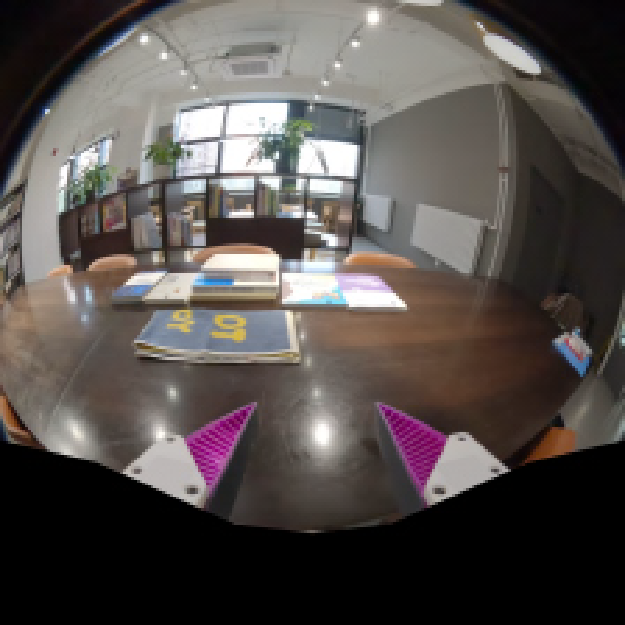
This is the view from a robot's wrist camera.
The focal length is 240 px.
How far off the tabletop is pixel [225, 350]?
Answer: ~1.9 centimetres
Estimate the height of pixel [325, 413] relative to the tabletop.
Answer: ~0.0 centimetres
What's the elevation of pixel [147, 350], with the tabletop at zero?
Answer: ~1.5 centimetres
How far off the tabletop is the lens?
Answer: ~32.0 centimetres
